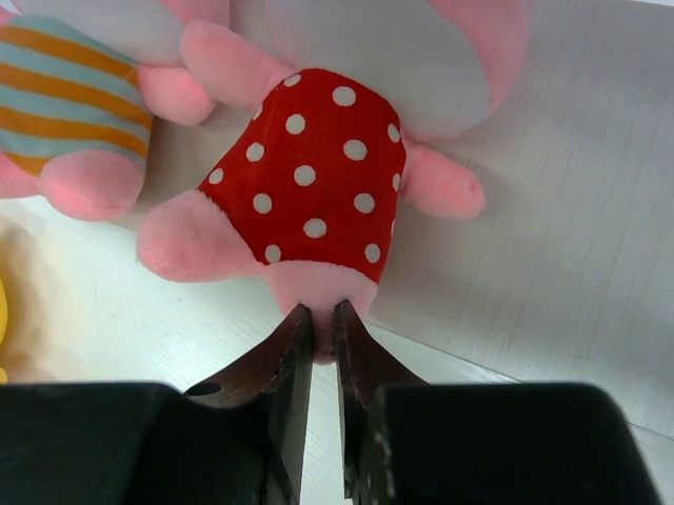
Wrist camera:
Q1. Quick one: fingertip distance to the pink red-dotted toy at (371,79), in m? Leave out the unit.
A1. 0.085

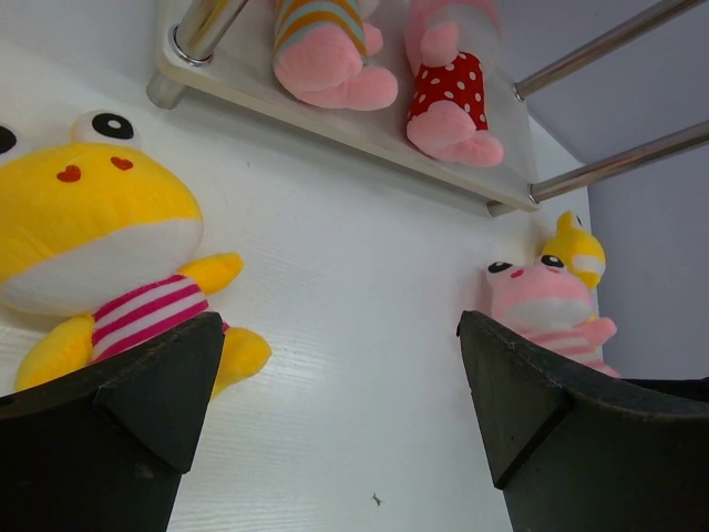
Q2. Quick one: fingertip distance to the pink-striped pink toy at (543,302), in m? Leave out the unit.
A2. 0.408

